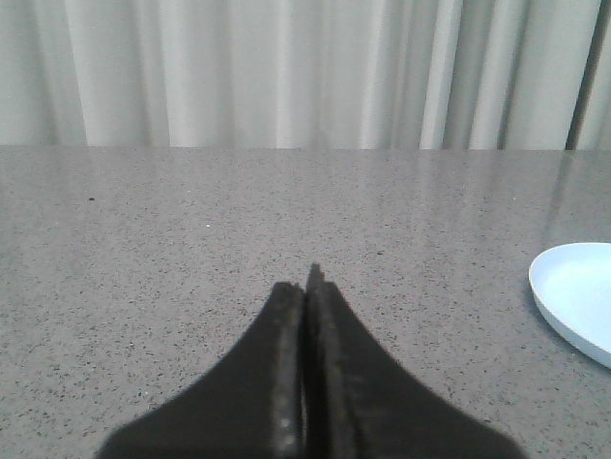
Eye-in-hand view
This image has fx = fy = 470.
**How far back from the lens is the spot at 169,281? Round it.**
about 17 in

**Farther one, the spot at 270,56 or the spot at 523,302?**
the spot at 270,56

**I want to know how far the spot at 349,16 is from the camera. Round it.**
about 27 in

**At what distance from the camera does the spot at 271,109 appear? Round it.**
about 30 in

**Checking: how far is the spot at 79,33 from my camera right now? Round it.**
about 27 in

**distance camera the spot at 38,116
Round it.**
about 30 in

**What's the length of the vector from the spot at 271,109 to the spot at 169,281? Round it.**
about 16 in

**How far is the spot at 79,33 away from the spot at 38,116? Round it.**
about 7 in

